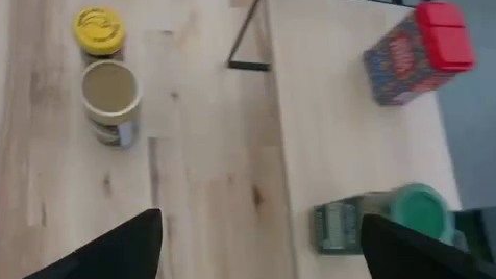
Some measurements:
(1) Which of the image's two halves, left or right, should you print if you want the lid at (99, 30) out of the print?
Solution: Right
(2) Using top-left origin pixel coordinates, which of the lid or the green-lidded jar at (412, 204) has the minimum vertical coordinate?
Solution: The lid
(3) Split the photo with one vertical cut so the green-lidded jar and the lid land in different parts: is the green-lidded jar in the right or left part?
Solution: Right
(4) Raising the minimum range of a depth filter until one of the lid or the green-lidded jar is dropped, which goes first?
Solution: The green-lidded jar
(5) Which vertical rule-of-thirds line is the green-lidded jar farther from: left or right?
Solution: Left
